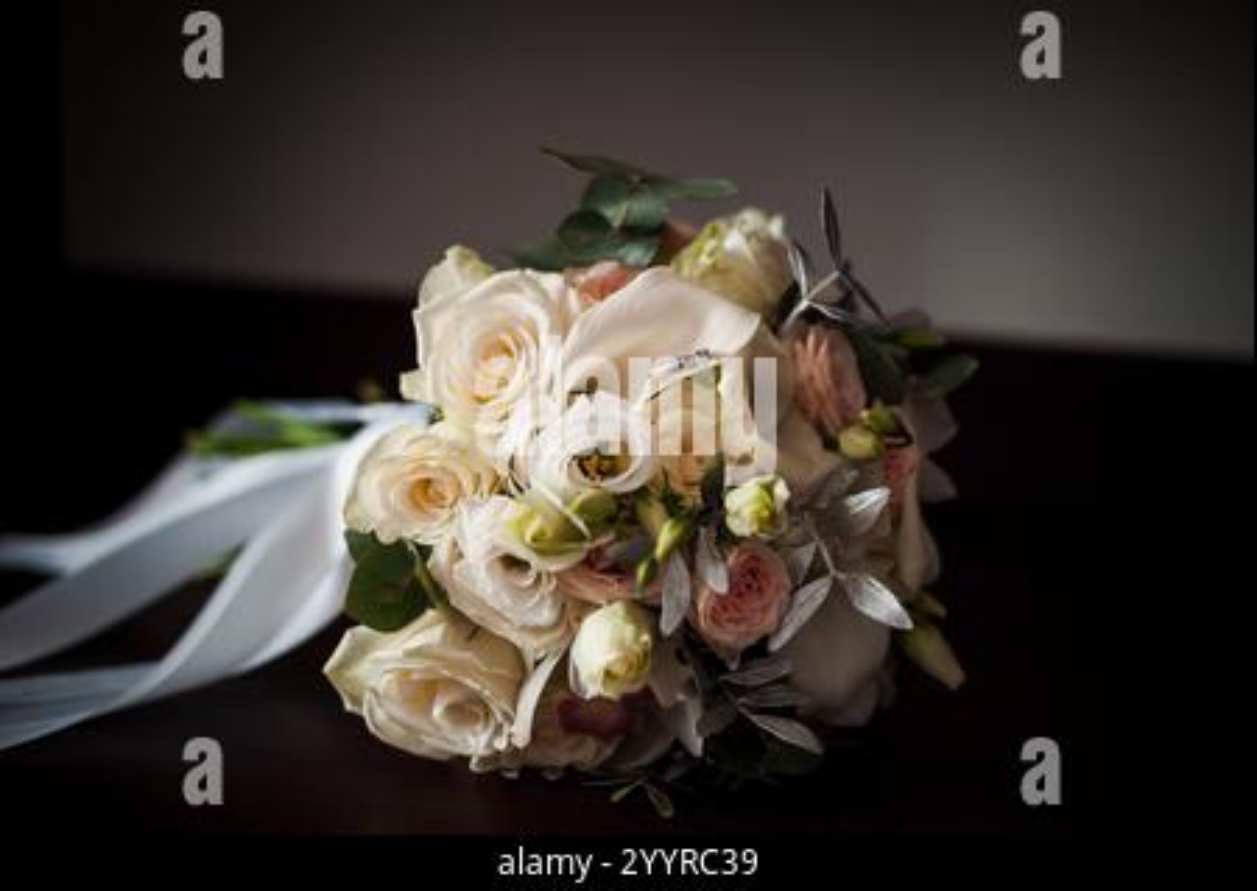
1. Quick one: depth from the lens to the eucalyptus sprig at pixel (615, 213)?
That's 0.78 metres.
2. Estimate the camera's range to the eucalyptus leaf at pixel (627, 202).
Close to 0.78 metres.
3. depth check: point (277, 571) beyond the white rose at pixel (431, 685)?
yep
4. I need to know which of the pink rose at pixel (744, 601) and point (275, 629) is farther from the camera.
Point (275, 629).
